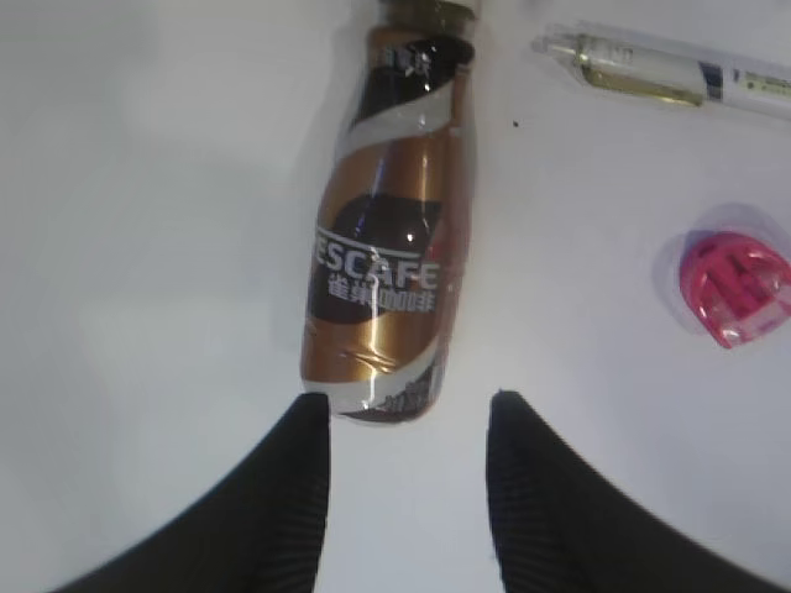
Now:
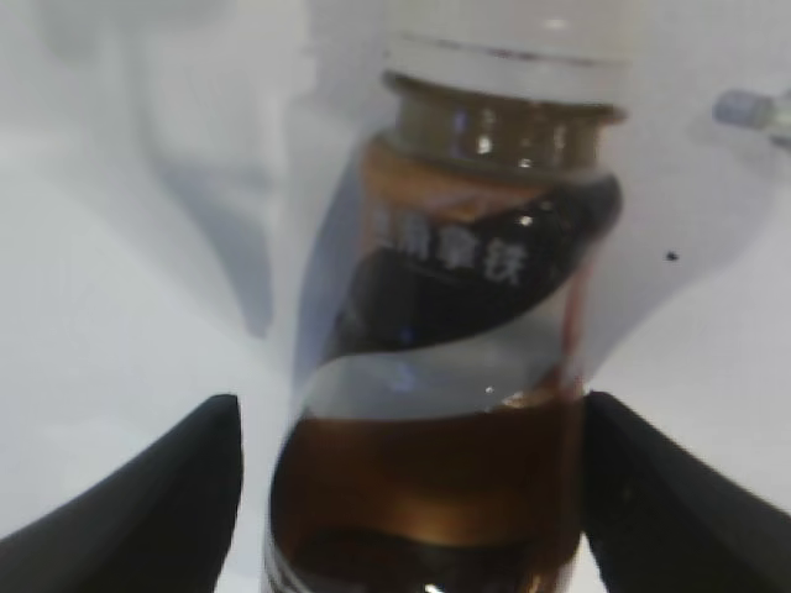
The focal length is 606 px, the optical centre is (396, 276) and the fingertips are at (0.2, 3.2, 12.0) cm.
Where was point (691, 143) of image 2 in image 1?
[521, 64]
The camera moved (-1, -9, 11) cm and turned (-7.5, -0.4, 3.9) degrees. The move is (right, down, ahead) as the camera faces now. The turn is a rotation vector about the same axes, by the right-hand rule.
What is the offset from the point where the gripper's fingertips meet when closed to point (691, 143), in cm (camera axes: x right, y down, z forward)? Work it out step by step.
Match in image 1: (521, 64)
Lens distortion: small
With the camera's turn undone = (521, 64) rotated by (7.5, 0.4, -3.9) degrees = (514, -39)
Shift in y = -39 − 143 = -182 px
Pixels from centre = -39 − 276 = -315 px
Depth = (focal length × move down − pixels from centre × move ahead) / shift = (606 × (-9) − (-315) × 11) / (-182) = (-5454 − (-3465)) / (-182) = -1989 / (-182) = 10.9 cm
Right of the camera = (x − centre x) × depth / focal length = (691 − 396) × 10.9 / 606 = 5.3 cm
Down from the camera = (y − centre y) × depth / focal length = (143 − 276) × 10.9 / 606 = -2.4 cm
From the fingertips = (right, down, depth) − fingertips = (5.3, -2.4, 10.9) − (0.2, 3.2, 12.0) = (5.1, -5.6, -1.1) cm
Between the fingers? no
